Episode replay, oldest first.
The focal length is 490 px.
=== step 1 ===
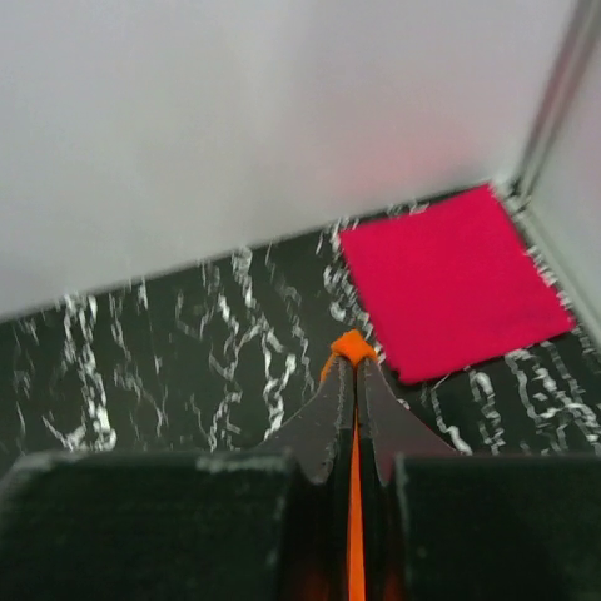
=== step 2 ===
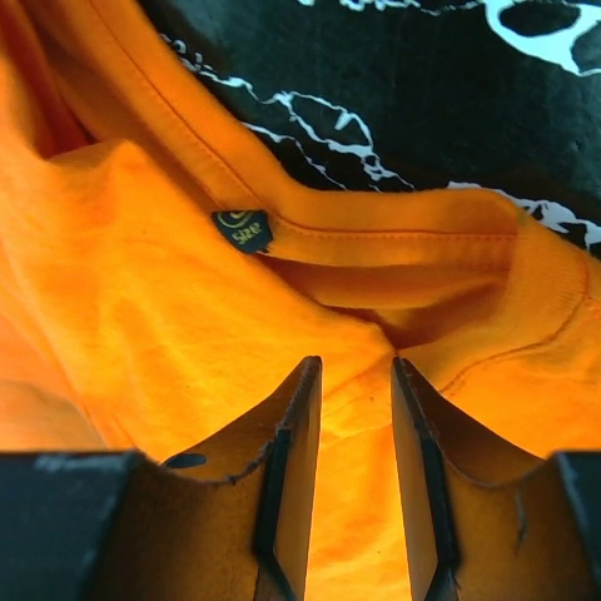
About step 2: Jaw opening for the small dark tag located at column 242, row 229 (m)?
Around 0.014 m
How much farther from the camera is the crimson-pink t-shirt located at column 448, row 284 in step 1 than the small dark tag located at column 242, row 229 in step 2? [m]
0.477 m
